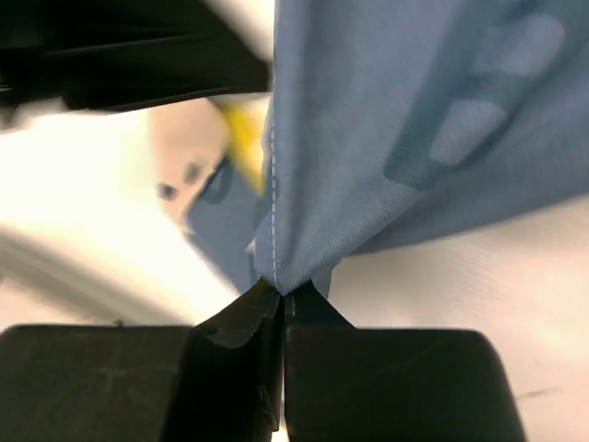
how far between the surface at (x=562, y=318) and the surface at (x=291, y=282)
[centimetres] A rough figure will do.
25
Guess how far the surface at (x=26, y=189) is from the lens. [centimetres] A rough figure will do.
36
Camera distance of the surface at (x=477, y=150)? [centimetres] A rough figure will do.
23
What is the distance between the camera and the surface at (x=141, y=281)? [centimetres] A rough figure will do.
34
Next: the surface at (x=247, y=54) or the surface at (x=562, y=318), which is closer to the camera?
surface at (x=247, y=54)
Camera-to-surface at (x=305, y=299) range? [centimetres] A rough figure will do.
9
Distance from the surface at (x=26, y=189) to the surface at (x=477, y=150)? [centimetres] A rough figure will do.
41
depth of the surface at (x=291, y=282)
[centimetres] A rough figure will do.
11
